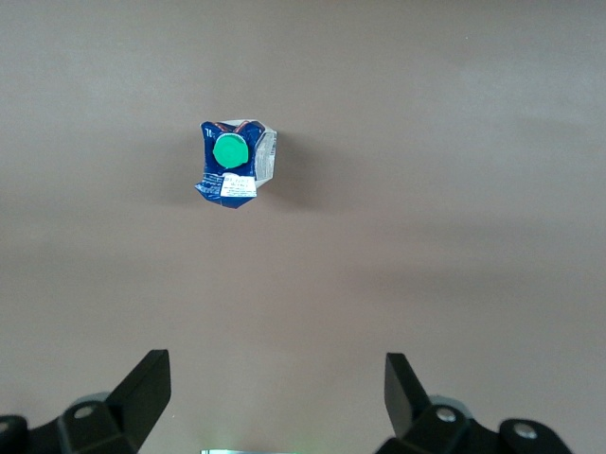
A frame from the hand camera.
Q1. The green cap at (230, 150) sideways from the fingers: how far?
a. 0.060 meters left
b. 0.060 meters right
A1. a

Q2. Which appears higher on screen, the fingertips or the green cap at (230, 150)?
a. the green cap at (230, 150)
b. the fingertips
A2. a

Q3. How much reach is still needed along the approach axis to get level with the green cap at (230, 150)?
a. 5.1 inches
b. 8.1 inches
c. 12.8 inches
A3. b

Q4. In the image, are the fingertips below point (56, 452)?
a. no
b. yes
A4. a

